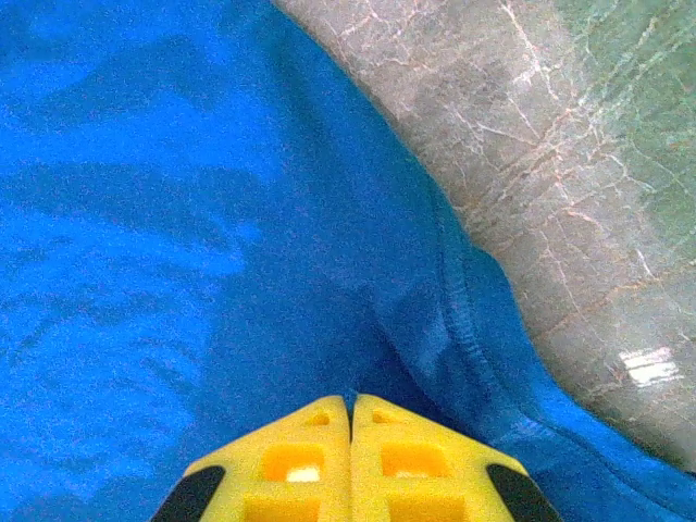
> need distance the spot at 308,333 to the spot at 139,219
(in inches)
3.5 inches
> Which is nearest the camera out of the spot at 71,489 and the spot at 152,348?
the spot at 152,348
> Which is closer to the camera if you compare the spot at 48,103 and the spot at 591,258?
the spot at 591,258
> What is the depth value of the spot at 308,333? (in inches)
7.2 inches
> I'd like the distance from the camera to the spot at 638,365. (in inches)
6.1 inches
